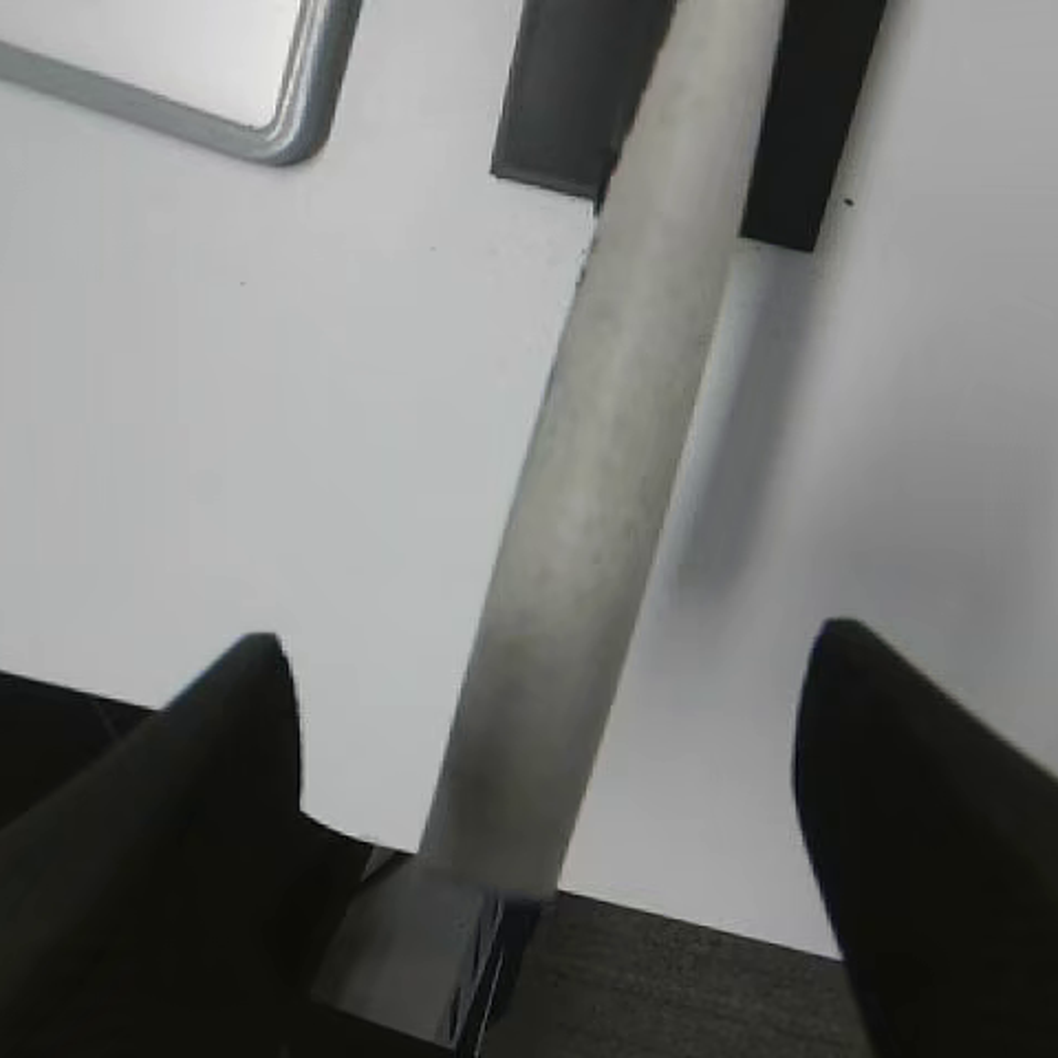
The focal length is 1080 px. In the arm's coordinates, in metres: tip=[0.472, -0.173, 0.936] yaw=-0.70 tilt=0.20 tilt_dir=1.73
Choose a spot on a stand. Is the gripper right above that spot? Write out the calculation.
Stand: pixel (580, 87)
Spot straight below the gripper: (555, 699)
Gap right in the picture ≈ -0.013 m (measured in the arm's xy plane; from this camera angle, the point appears right of the landing spot)
Gap up in the picture ≈ 0.075 m
Picture right, in the arm's axes = (cos(yaw), sin(yaw)) = (cos(-0.70), sin(-0.70)) = (0.765, -0.644)
Picture up, in the arm's axes = (-sin(yaw), cos(yaw)) = (0.644, 0.765)
Move = gap right × picture right + gap up × picture up = -0.013 × (0.765, -0.644) + 0.075 × (0.644, 0.765) = (0.038, 0.066) m
New position = tip + move = (0.472, -0.173) + (0.038, 0.066) = (0.510, -0.107) m
Distance to move = √(0.038² + 0.066²) = 0.076 m
Lined up (within 0.02 m)? 0.076 ≥ 0.02, so no
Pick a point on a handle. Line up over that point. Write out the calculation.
Handle: pixel (594, 472)
Spot straight below the gripper: (555, 699)
Gap right in the picture ≈ 0.004 m
Gap up in the picture ≈ 0.026 m
Picture right, in the arm's axes = (cos(yaw), sin(yaw)) = (cos(-0.70), sin(-0.70)) = (0.765, -0.644)
Picture up, in the arm's axes = (-sin(yaw), cos(yaw)) = (0.644, 0.765)
Move = gap right × picture right + gap up × picture up = 0.004 × (0.765, -0.644) + 0.026 × (0.644, 0.765) = (0.020, 0.017) m
New position = tip + move = (0.472, -0.173) + (0.020, 0.017) = (0.492, -0.156) m
Distance to move = √(0.020² + 0.017²) = 0.026 m
Lined up to begin with (within 0.02 m)? 0.026 ≥ 0.02, so no
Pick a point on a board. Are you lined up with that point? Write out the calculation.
Board: pixel (270, 122)
Spot straight below the gripper: (555, 699)
Gap right in the picture ≈ -0.085 m
Gap up in the picture ≈ 0.067 m
Picture right, in the arm's axes = (cos(yaw), sin(yaw)) = (cos(-0.70), sin(-0.70)) = (0.765, -0.644)
Picture up, in the arm's axes = (-sin(yaw), cos(yaw)) = (0.644, 0.765)
Move = gap right × picture right + gap up × picture up = -0.085 × (0.765, -0.644) + 0.067 × (0.644, 0.765) = (-0.022, 0.106) m
New position = tip + move = (0.472, -0.173) + (-0.022, 0.106) = (0.450, -0.067) m
Distance to move = √((-0.022)² + 0.106²) = 0.108 m
Lined up (within 0.02 m)? 0.108 ≥ 0.02, so no
